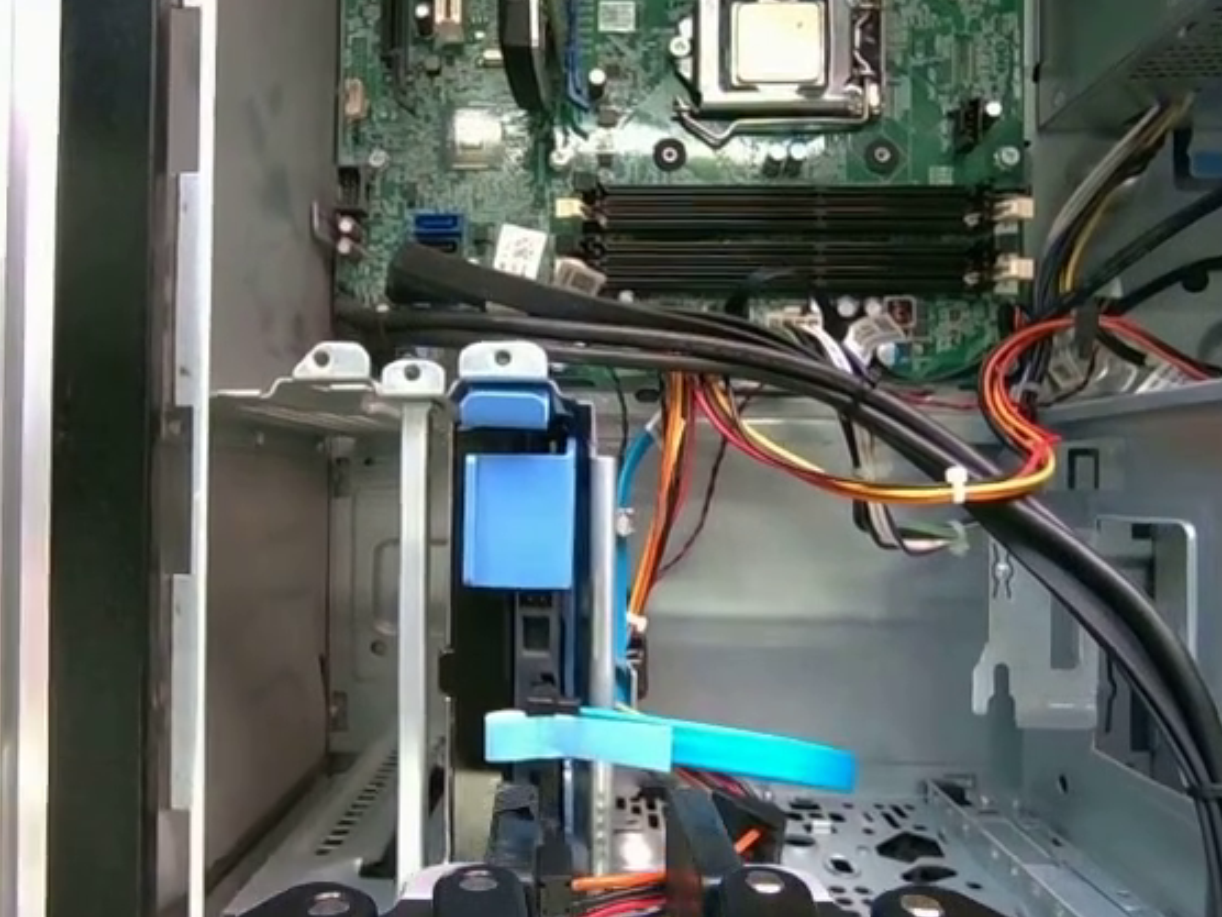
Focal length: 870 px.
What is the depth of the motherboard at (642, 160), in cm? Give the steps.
Physical size ≈ 24.3 cm
Endpoints: (341, 160), (1025, 160)
Size in the image = 1025 − 341 = 684 px
Distance = focal length × physical size ÷ size in the image = 870 × 24.3 ÷ 684 = 30.9 cm
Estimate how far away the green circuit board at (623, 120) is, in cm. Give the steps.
Physical size ≈ 24.4 cm
Endpoints: (341, 120), (1023, 120)
Size in the image = 1023 − 341 = 682 px
Distance = focal length × physical size ÷ size in the image = 870 × 24.4 ÷ 682 = 31.1 cm
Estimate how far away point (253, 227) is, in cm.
24.4
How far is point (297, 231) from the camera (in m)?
0.28
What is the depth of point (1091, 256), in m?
0.30
